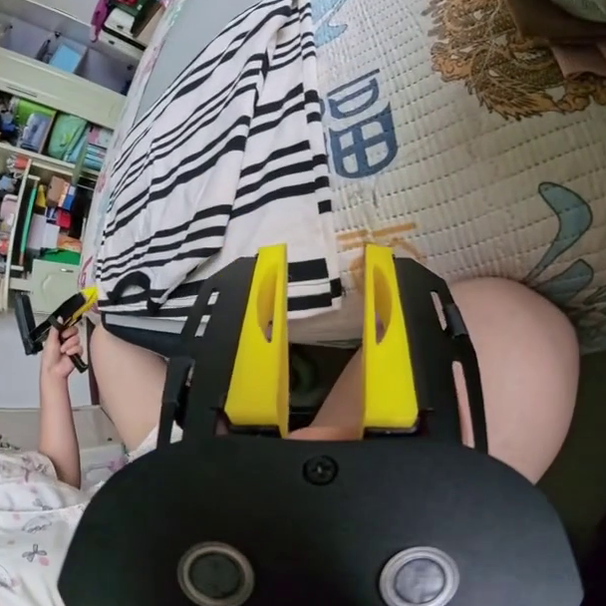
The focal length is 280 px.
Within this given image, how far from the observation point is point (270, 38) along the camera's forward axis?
0.242 metres

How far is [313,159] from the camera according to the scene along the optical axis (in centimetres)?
22.0

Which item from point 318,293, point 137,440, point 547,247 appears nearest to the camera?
point 547,247

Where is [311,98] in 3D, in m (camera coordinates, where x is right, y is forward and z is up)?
(0.006, 0.222, 0.194)

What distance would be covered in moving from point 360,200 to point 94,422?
3.465m

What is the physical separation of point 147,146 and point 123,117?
0.662 meters

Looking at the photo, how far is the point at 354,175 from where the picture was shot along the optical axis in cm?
20.4

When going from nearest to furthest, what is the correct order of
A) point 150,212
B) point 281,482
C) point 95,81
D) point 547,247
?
point 281,482, point 547,247, point 150,212, point 95,81

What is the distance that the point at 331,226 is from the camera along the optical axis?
0.731 feet

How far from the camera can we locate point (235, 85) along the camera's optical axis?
0.273 metres

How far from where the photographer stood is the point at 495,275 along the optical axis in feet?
0.548

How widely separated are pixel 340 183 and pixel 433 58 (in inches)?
5.25

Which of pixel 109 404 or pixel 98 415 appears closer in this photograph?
pixel 109 404

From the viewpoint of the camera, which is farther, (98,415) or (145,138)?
(98,415)

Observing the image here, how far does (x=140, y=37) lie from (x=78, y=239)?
2135 millimetres

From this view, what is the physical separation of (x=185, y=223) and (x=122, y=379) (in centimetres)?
44.7

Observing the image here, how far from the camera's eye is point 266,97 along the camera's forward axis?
0.250 m

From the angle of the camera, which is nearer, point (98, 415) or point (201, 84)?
point (201, 84)

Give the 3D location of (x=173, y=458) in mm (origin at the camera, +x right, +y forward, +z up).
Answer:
(-28, 53, -34)

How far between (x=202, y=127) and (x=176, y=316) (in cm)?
24.8

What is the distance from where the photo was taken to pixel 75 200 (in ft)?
7.153

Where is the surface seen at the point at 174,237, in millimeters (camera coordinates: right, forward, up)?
(-163, 330, 78)

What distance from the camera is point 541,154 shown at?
11.9cm
